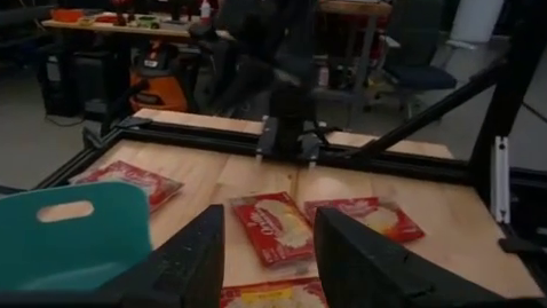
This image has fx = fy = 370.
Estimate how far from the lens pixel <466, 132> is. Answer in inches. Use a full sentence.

Along the camera's viewing axis, pixel <466, 132> is 126.6 inches out.

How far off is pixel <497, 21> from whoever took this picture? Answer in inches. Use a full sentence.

The estimated depth of pixel <497, 21> from the camera is 185.3 inches.

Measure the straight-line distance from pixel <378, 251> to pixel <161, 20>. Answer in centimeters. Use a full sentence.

Taking depth into account, pixel <378, 251> and pixel <161, 20> are 350.4 centimeters apart.

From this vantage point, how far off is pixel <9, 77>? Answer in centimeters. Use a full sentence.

From the lens, pixel <9, 77> is about 382.8 centimeters away.

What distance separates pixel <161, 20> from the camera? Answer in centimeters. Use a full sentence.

The distance between the lens and pixel <161, 20> is 321.0 centimeters.

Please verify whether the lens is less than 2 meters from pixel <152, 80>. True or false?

false

